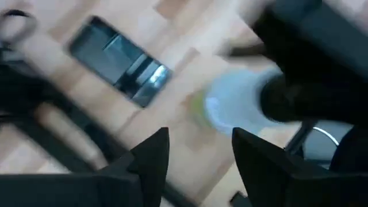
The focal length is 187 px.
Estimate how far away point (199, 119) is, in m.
0.35
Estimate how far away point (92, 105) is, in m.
0.30
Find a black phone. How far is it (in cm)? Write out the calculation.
Position in the image: (119, 62)
Edge pixels: (79, 32), (159, 91)
Apparent size = √((159 - 79)² + (91 - 32)²) = 99 px
Real size ≈ 15.5 cm
Distance = focal length × real size / apparent size = 187 × 15.5 / 99 = 29.3 cm
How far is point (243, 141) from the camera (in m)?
0.09
